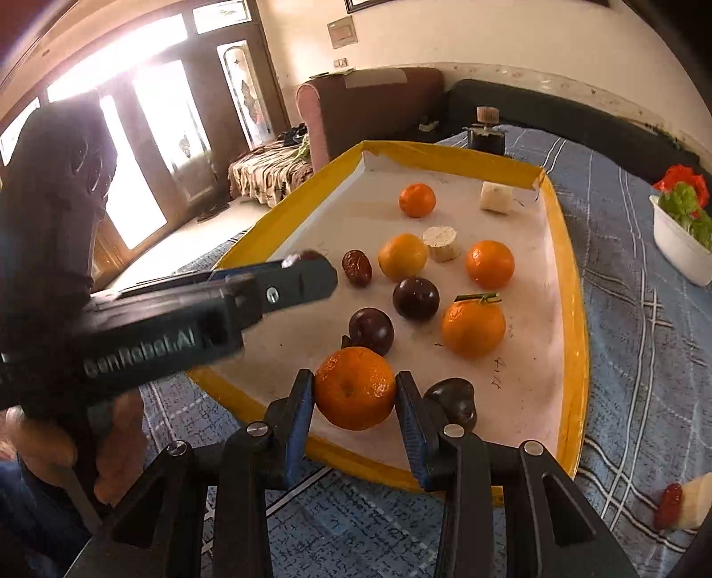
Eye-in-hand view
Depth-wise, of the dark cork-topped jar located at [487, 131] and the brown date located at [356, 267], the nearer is the brown date.
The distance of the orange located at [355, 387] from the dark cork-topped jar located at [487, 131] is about 39.0 cm.
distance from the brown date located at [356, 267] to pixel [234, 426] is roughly 13.1 cm
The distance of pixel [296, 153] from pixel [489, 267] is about 200.7 cm.
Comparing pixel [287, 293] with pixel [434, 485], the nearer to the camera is pixel [434, 485].
